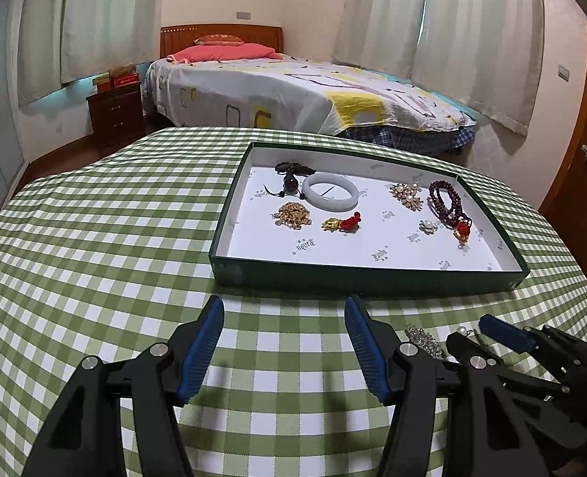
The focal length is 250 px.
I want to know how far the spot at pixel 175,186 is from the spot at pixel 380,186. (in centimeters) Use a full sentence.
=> The estimated distance from the spot at pixel 380,186 to the spot at pixel 175,186 is 27.2 cm.
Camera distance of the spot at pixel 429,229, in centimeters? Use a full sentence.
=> The spot at pixel 429,229 has a depth from the camera of 26.7 cm.
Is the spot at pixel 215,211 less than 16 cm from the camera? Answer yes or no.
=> no
